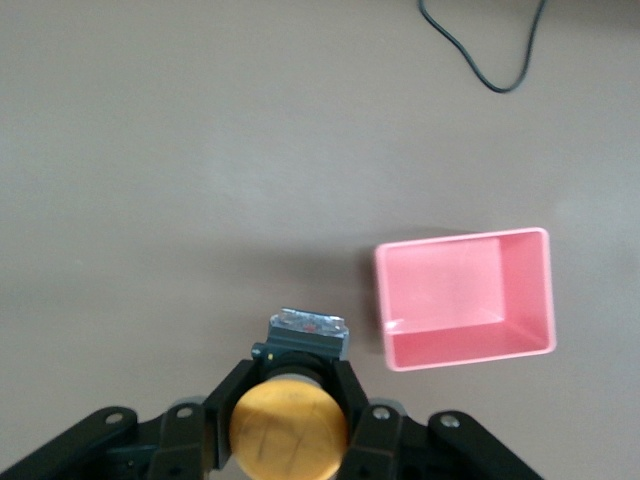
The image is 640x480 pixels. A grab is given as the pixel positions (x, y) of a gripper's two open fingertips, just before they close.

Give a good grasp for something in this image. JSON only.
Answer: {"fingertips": [[463, 323], [481, 368]]}

